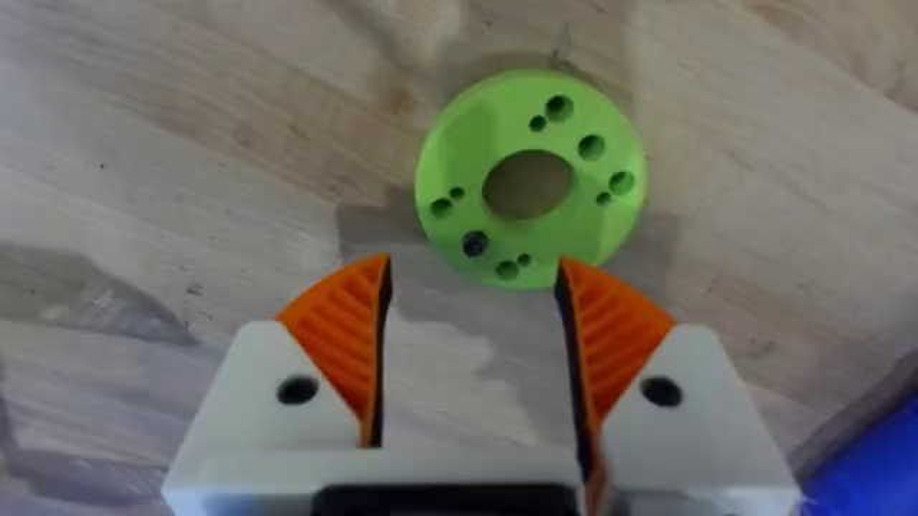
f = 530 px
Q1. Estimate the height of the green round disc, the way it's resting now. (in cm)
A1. about 2.1 centimeters

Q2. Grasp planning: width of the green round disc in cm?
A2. about 8.4 centimeters

